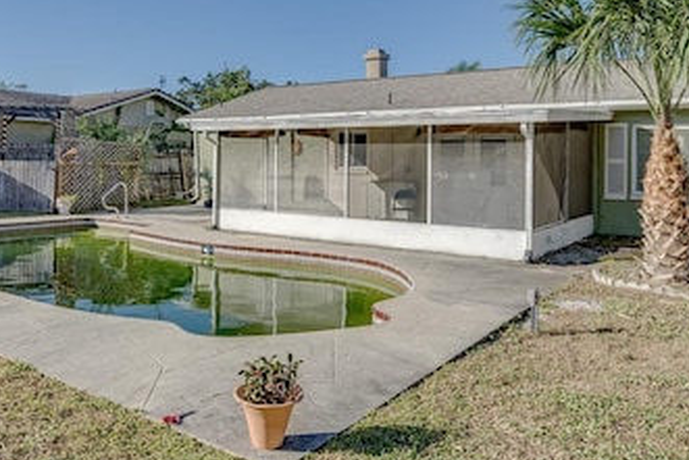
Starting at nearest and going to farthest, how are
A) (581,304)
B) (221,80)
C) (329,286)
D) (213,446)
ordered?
(213,446)
(581,304)
(329,286)
(221,80)

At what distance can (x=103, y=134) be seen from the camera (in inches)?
721

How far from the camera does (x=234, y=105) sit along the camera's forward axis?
62.8 ft

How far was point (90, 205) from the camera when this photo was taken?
16830mm

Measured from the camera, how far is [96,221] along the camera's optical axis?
1485 cm

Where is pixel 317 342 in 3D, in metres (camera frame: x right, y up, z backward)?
(-0.27, -0.99, -5.67)

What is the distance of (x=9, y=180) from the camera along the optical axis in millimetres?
16855

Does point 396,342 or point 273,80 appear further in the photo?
point 273,80

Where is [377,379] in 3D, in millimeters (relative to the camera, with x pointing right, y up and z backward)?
(224, -1105, -4819)

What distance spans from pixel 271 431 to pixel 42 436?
1.35 metres

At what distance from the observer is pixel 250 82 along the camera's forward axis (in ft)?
102

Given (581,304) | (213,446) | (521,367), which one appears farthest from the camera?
(581,304)

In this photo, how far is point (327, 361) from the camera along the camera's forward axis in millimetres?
5189

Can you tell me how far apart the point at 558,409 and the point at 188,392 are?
8.21 ft

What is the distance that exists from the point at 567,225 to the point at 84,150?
12.5m

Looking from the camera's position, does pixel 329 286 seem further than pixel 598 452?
Yes

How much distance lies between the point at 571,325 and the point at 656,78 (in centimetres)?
339

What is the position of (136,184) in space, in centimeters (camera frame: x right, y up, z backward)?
(-645, 142, -1864)

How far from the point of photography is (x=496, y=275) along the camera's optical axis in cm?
903

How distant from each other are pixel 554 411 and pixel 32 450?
10.6ft

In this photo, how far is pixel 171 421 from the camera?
391 cm

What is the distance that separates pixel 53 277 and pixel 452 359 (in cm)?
695

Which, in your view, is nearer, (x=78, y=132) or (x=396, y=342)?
(x=396, y=342)
